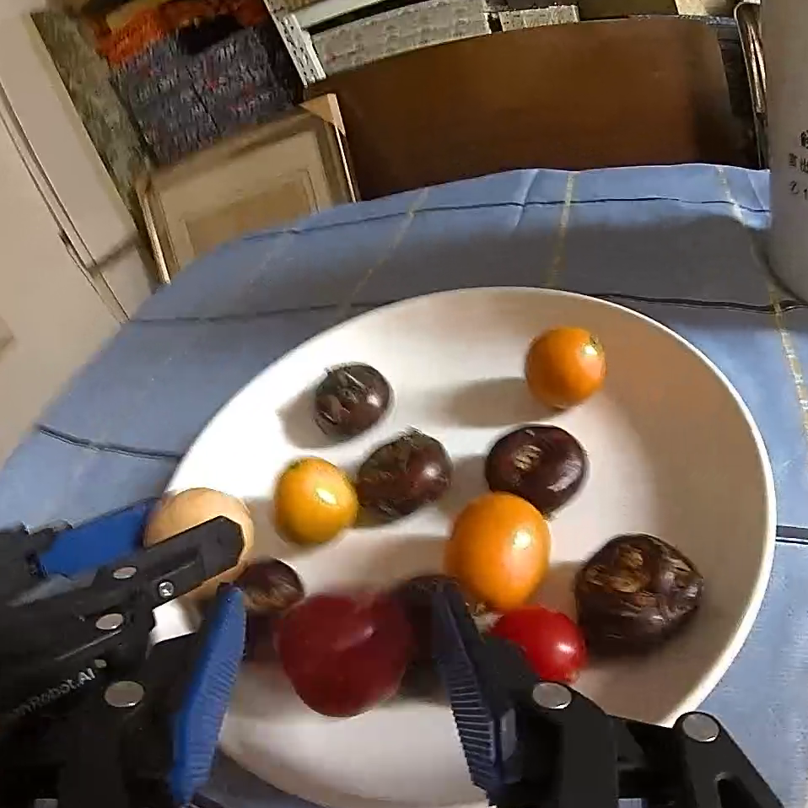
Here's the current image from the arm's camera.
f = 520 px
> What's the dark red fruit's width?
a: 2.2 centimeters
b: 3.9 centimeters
b
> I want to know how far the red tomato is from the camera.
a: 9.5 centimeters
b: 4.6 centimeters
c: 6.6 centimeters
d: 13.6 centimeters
d
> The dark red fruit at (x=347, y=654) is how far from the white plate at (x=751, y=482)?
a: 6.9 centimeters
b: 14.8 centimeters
b
